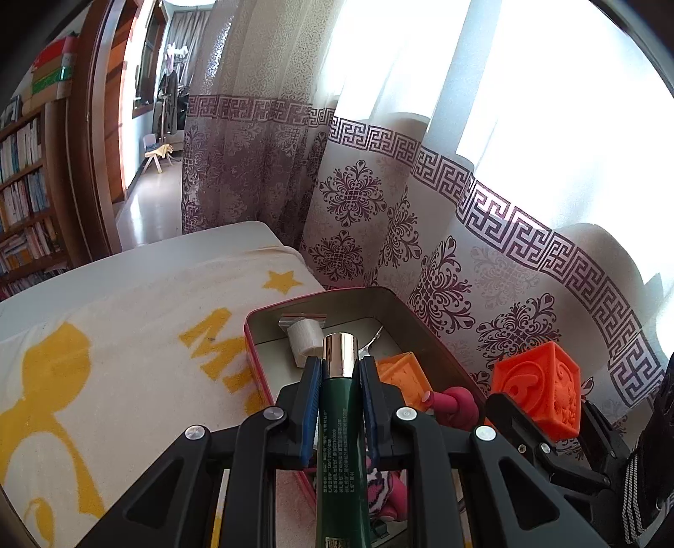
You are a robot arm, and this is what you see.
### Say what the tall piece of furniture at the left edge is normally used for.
holding books

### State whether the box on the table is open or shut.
open

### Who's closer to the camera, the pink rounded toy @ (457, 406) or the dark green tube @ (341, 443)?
The dark green tube

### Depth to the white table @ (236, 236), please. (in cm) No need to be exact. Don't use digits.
Forty-four centimetres

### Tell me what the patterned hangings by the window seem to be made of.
They seem to be made of fabric.

